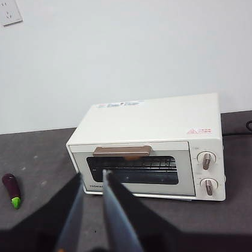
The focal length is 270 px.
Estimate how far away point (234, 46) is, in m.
0.857
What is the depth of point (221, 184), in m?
0.602
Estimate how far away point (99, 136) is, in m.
0.670
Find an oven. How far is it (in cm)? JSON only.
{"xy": [151, 124], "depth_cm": 65.3}
